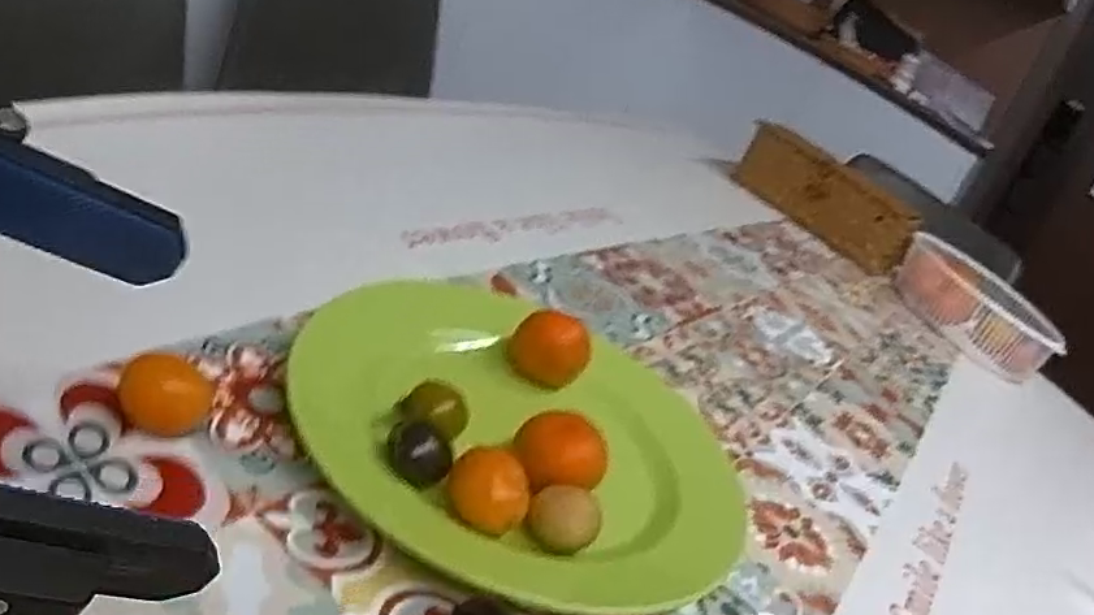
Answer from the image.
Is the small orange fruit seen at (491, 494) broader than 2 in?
No.
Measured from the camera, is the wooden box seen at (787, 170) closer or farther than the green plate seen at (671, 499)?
Farther.
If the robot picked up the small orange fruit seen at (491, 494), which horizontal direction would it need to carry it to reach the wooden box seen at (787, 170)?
Right.
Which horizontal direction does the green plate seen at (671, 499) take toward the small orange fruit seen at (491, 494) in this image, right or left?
Left.
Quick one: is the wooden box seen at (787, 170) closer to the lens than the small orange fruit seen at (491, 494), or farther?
Farther.
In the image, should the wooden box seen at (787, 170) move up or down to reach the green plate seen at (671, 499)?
Down.
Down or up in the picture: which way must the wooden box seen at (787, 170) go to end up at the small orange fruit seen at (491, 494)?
Down.
